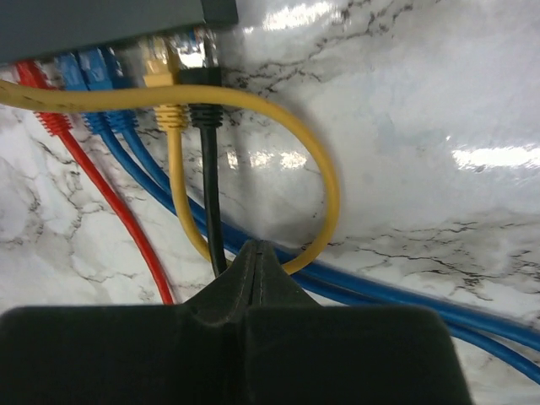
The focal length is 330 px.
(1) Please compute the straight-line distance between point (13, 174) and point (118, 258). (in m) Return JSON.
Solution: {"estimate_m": 0.08}
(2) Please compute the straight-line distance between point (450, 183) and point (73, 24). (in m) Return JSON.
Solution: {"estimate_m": 0.15}
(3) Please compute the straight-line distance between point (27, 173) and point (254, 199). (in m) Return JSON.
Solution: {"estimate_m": 0.15}
